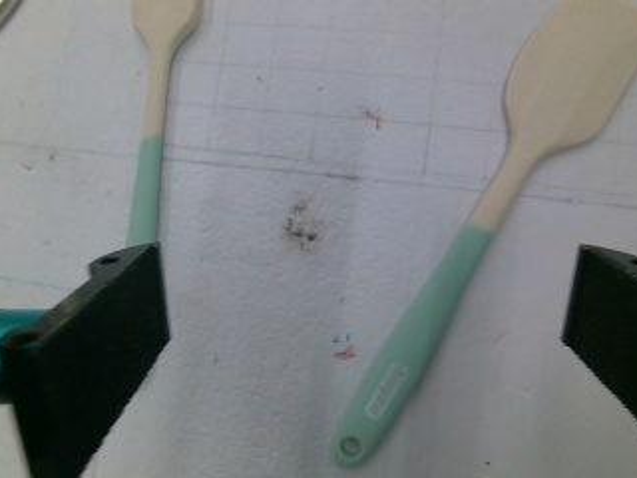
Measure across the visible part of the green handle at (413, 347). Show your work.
Real span ≈ 1.7 cm
Edge pixels: (392, 335), (430, 356)
Apparent span = √((430 - 392)² + (356 - 335)²) = 43 px
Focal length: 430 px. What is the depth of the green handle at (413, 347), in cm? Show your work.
Depth = focal length × real span / apparent span = 430 × 1.7 / 43 = 17.0 cm
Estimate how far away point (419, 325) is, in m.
0.172
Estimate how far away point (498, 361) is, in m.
0.167
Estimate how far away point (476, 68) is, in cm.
17.7
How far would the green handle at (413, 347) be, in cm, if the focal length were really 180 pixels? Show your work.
Depth = focal length × real span / apparent span = 180 × 1.7 / 43 = 7.1 cm
